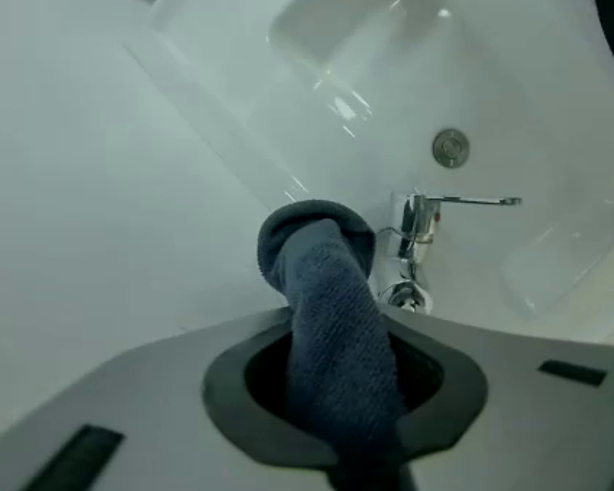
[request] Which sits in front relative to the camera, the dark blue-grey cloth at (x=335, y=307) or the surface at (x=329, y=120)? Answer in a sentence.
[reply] Comparing how far the dark blue-grey cloth at (x=335, y=307) and the surface at (x=329, y=120) are from the camera, the nearer is the dark blue-grey cloth at (x=335, y=307).
